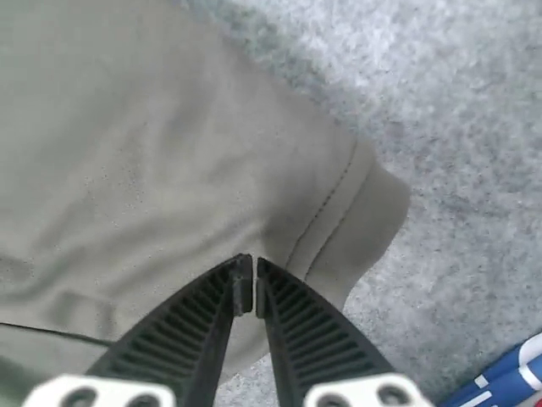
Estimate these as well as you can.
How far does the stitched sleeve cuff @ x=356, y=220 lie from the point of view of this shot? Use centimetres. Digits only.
14.3
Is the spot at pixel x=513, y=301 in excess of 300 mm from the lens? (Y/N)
N
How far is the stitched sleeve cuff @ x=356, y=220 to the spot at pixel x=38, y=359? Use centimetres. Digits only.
15.0
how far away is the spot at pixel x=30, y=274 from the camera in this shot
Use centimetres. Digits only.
15.0
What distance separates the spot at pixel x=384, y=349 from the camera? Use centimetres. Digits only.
17.9
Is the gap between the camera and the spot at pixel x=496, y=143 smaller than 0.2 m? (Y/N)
Y
